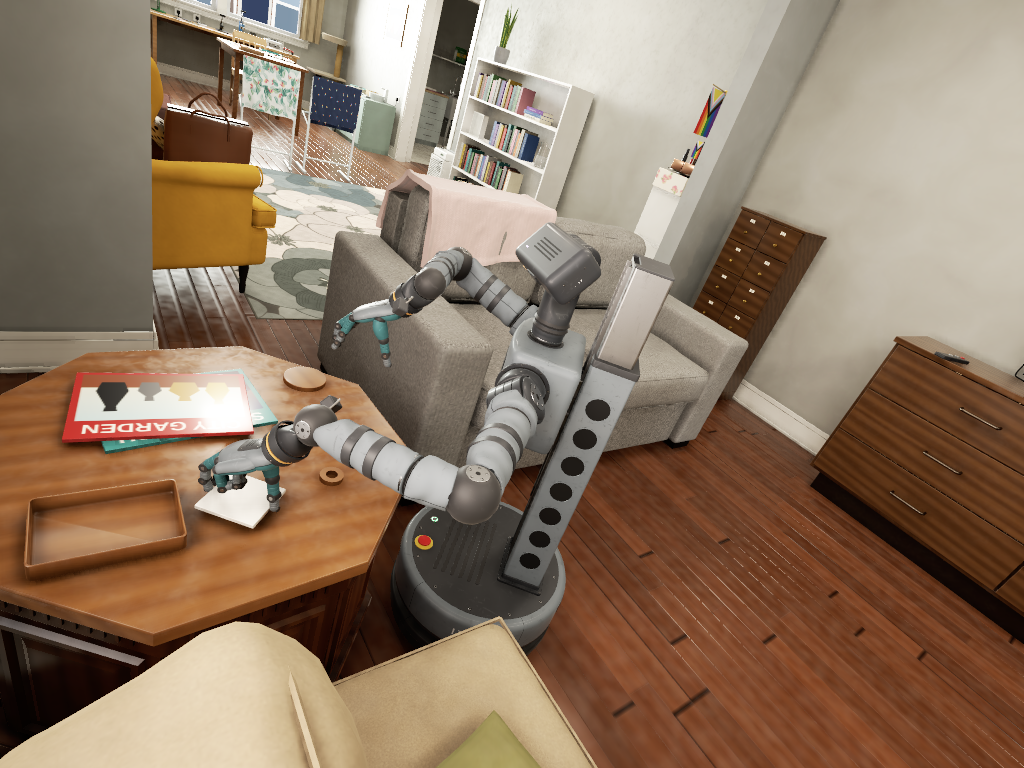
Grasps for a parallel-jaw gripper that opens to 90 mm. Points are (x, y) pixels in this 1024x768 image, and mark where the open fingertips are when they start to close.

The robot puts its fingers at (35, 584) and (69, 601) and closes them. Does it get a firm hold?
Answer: No

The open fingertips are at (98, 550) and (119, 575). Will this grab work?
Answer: Yes

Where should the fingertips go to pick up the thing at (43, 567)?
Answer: [[0, 573], [54, 557]]

